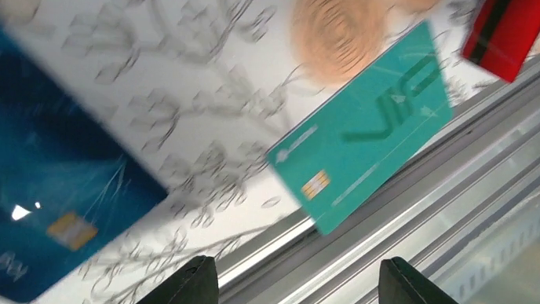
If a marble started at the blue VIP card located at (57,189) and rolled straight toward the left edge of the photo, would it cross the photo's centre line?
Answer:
no
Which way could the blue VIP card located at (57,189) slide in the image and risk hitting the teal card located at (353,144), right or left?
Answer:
right
